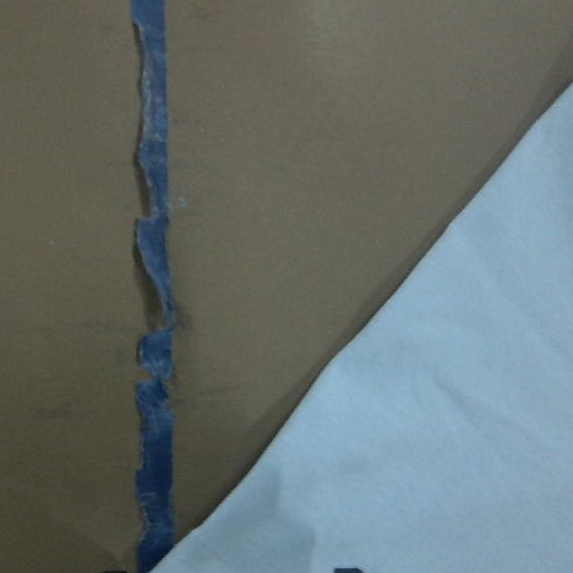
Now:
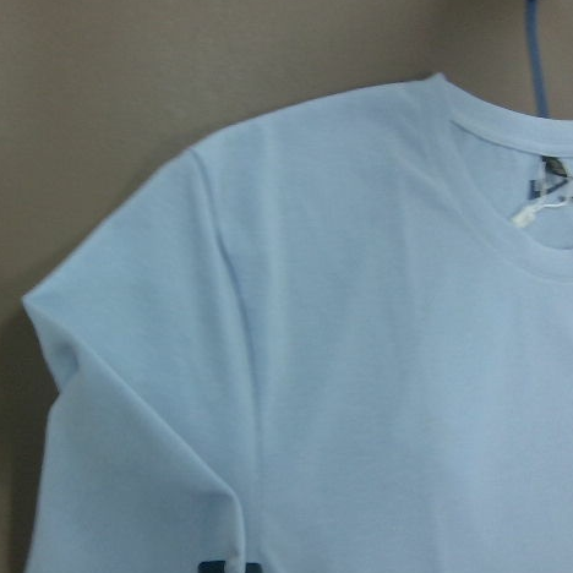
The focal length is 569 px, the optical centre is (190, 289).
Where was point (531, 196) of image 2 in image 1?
out of view
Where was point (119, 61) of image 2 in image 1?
out of view
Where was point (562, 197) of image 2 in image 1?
out of view
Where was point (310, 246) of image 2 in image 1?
out of view
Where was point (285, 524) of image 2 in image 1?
out of view
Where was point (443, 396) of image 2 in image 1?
out of view
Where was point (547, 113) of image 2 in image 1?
out of view
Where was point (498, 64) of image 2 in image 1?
out of view
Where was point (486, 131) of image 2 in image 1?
out of view
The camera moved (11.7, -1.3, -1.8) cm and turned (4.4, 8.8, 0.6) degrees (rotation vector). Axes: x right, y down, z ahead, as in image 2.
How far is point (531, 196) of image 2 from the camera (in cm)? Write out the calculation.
Match in image 1: out of view, so can't triangulate
Depth by eye ≈ 32.7 cm
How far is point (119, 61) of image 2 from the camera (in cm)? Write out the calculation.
Match in image 1: out of view, so can't triangulate
Depth by eye ≈ 24.6 cm
